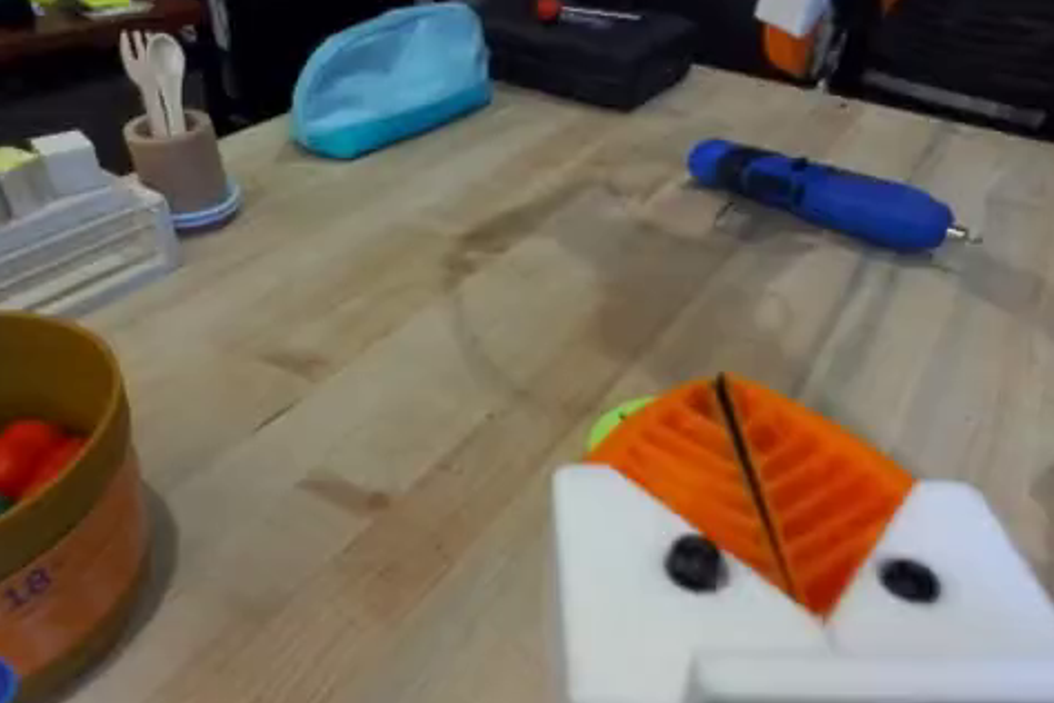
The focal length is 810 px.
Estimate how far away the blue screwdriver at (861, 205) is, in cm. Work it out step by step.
Real size ~ 22.8 cm
Edges: (689, 156), (975, 238)
Apparent size = sqrt((975 - 689)**2 + (238 - 156)**2) = 298 px
Distance from the camera = focal length * real size / apparent size = 810 * 22.8 / 298 = 62.0 cm
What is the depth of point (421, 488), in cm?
39.5
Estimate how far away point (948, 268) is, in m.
0.594
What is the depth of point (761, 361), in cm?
49.0
